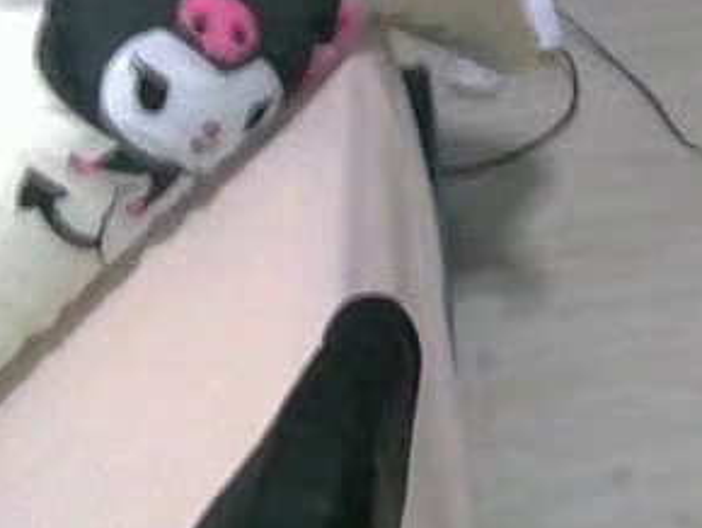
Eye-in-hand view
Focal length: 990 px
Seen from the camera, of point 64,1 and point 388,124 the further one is point 388,124.
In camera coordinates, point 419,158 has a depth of 0.64m.
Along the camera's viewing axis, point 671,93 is 1.03m out.
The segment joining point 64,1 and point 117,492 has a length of 0.22m.
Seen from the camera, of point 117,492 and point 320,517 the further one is point 117,492.
